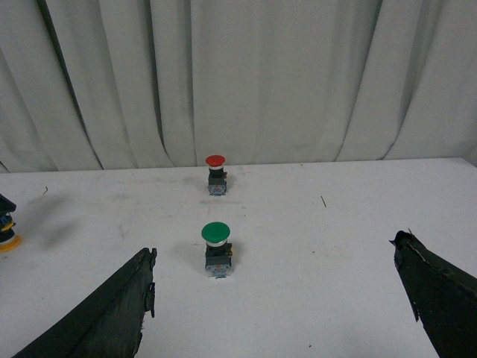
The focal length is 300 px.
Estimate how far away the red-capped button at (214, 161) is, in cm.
61.7
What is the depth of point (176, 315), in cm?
37.9
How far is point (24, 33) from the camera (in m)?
0.529
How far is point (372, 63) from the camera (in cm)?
56.6
